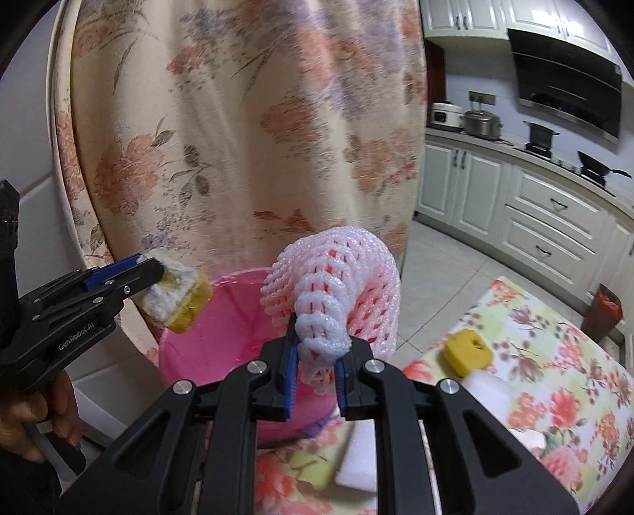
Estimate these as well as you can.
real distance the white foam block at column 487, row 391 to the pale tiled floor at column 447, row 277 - 51.8 in
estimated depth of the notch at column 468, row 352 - 9.9 in
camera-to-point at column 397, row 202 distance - 20.4 in
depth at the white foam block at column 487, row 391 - 6.7 in
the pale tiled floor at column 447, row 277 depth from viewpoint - 52.1 in
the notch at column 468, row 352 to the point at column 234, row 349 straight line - 14.5 in
